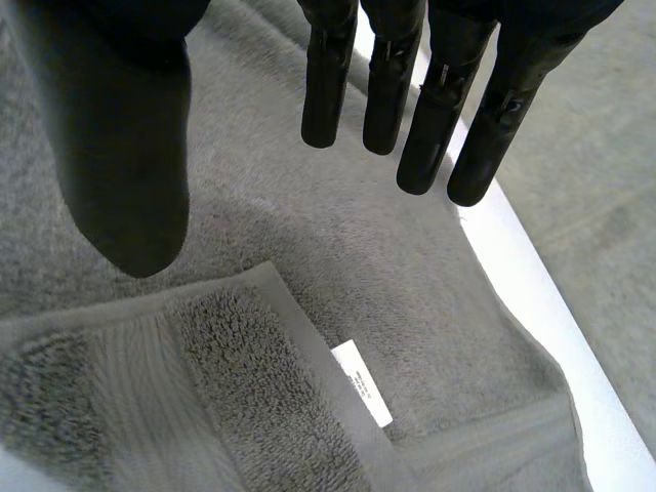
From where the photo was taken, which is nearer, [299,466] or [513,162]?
[299,466]

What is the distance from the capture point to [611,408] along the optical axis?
468mm

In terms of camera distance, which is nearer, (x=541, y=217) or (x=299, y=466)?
(x=299, y=466)

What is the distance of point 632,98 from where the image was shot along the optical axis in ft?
1.766

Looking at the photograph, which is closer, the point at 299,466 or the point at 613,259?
the point at 299,466

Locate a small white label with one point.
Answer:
(362, 381)

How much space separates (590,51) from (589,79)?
4.2 cm

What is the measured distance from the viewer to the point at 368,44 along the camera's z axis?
59.0 cm

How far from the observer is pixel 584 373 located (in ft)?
1.554

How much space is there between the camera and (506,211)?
2.015 ft

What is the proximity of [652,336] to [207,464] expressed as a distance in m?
0.555

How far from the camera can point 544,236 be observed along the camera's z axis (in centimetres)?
59.9

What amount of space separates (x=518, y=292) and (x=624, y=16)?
0.429 m

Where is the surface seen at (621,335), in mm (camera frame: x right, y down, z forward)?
(380, 119, 511)

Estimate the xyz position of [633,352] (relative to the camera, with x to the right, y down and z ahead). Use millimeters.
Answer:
(387, 137, 499)

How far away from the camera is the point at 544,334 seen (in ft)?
1.496

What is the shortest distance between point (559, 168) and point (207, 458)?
0.622 meters

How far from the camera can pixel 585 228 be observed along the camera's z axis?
56.0 cm
